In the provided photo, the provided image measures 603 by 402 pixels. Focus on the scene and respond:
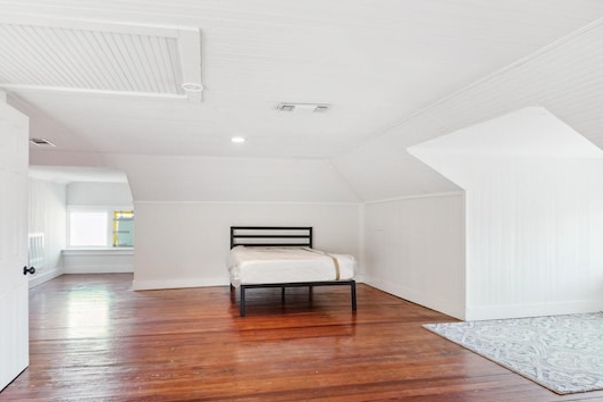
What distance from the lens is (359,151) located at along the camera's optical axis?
5215mm

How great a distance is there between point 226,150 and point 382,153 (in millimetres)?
2148

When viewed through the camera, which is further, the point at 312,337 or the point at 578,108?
the point at 312,337

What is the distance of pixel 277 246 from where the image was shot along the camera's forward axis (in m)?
6.84

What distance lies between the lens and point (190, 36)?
2.04 m

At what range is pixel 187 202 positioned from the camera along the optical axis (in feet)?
21.7

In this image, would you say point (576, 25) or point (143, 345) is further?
point (143, 345)

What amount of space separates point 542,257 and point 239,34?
4741 mm

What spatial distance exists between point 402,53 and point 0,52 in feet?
8.06

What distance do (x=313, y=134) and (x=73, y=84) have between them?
254cm

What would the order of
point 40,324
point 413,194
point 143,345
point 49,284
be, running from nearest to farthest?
point 143,345
point 40,324
point 413,194
point 49,284

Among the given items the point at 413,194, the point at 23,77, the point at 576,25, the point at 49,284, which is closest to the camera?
the point at 576,25

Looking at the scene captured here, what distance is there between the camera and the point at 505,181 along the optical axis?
4804 mm

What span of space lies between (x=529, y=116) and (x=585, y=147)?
6.04 ft

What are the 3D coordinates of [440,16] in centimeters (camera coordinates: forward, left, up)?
(192, -69, 93)

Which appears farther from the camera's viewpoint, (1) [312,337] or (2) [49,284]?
(2) [49,284]

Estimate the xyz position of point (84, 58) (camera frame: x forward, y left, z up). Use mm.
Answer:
(2295, 1378, 901)

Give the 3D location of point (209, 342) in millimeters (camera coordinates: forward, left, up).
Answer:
(3601, 932, -1430)

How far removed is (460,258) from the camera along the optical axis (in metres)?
4.63

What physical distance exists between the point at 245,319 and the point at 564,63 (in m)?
3.89

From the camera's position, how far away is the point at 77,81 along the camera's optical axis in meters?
2.68

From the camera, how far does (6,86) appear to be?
2.69 meters

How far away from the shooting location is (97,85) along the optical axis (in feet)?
9.13
